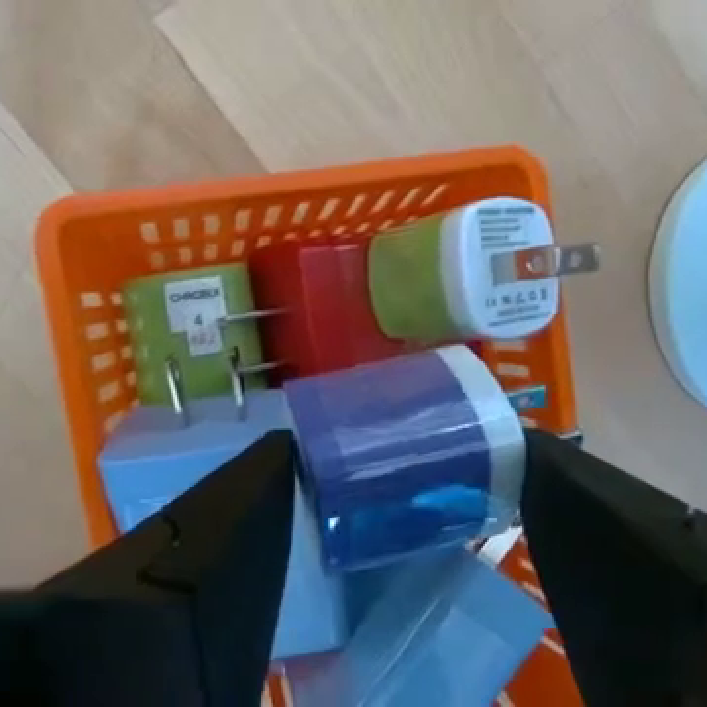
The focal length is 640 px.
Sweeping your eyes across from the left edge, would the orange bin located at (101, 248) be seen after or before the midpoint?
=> before
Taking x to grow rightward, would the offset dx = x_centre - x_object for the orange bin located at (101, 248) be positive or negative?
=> positive
